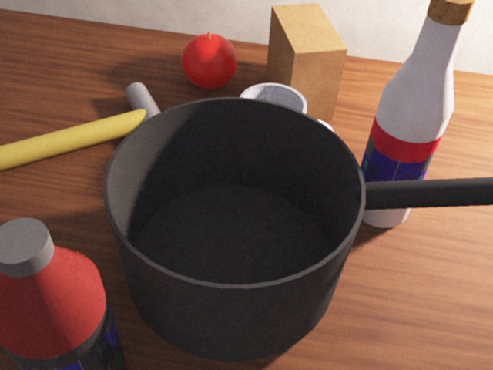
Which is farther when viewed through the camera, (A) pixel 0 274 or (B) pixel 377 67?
(B) pixel 377 67

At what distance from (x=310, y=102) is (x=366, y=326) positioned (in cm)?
27.3

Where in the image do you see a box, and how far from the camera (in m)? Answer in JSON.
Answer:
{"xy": [306, 55], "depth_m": 0.543}

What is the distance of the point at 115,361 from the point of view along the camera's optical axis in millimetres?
355

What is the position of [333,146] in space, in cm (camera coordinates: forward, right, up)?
(42.9, 7.5, 3.3)

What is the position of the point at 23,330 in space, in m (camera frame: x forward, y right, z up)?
(0.277, -0.123, -0.080)

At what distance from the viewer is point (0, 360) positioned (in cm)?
39.7

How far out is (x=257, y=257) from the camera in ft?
1.542

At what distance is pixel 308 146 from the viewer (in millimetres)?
458

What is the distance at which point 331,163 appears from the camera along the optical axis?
0.441 meters

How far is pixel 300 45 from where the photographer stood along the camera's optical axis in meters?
0.548

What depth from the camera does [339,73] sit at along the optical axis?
1.869 feet

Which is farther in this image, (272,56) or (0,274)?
(272,56)

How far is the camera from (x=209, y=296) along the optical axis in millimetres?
328

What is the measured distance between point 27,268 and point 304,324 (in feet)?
0.721

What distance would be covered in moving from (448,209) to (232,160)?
0.764 ft

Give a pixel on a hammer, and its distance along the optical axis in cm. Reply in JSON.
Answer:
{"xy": [82, 132], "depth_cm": 54.9}

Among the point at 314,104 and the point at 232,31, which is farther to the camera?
the point at 232,31

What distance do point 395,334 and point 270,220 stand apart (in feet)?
0.513
